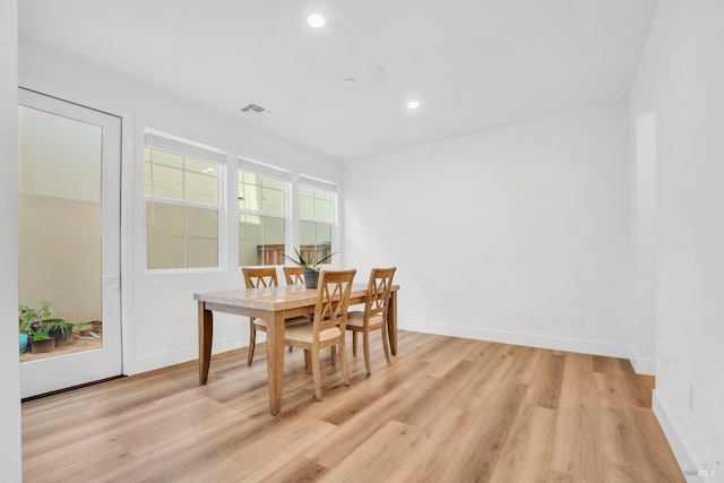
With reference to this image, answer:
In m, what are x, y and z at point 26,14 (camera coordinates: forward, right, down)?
(2.18, -2.17, -1.47)

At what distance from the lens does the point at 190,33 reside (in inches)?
93.7

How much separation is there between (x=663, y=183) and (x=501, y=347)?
242 centimetres

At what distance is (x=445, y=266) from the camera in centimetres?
461

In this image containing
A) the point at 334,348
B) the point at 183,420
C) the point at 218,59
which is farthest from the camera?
the point at 334,348

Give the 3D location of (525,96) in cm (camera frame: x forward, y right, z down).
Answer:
(338, 164, -145)

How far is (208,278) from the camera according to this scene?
12.0ft

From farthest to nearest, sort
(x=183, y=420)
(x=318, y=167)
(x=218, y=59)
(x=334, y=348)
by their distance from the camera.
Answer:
(x=318, y=167) → (x=334, y=348) → (x=218, y=59) → (x=183, y=420)

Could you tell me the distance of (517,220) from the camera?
13.4 feet

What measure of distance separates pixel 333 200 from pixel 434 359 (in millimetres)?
3099

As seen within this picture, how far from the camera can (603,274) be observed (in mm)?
3598

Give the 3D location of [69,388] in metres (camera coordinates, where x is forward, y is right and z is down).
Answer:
(2.66, -2.31, 1.16)

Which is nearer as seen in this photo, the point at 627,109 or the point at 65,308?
the point at 65,308

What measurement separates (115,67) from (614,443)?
4.46 metres

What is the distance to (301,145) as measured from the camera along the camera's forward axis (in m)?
4.80

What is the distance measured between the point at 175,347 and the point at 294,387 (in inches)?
56.7

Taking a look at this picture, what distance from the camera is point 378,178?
5.28m

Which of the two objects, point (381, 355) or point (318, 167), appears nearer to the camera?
point (381, 355)

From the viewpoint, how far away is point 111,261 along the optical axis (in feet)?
9.68

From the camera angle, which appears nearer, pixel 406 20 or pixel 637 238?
pixel 406 20

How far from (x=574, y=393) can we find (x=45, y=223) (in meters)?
4.32

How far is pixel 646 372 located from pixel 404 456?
256 cm

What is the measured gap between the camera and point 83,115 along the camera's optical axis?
2811 millimetres
